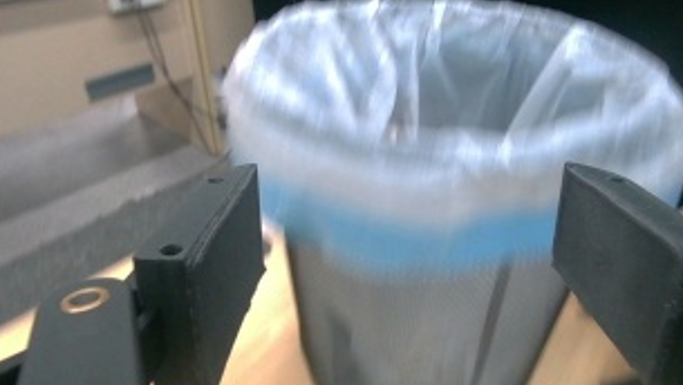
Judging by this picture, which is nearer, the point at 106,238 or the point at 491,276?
the point at 491,276

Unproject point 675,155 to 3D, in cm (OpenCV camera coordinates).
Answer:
(14.7, -1.6, 20.7)

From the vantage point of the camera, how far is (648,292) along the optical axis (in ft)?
0.25

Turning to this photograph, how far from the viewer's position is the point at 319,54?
333 mm

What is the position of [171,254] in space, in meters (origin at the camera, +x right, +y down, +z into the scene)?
(-0.025, 0.009, 0.074)

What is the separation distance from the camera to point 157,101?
1969 mm

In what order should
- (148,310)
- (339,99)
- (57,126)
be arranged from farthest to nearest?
(57,126) → (339,99) → (148,310)

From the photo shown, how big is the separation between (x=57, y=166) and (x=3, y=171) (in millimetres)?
175

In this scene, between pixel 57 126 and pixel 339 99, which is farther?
pixel 57 126

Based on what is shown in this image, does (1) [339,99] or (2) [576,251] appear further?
(1) [339,99]

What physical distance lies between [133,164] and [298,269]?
167.9cm

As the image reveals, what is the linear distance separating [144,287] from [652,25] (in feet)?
3.72

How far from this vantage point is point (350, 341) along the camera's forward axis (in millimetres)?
324

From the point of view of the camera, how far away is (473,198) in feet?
0.63

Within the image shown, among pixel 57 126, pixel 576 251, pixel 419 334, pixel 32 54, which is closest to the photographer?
pixel 576 251

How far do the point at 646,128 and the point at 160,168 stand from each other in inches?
69.49

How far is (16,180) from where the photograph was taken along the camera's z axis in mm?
1729

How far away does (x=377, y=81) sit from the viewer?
0.36m

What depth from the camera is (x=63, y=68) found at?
1357mm

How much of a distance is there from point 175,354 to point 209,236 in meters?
0.02

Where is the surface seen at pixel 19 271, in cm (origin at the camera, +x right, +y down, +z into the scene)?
(-87.5, 21.5, 135.6)

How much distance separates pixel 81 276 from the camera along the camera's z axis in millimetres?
1344

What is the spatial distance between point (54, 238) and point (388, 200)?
5.081ft
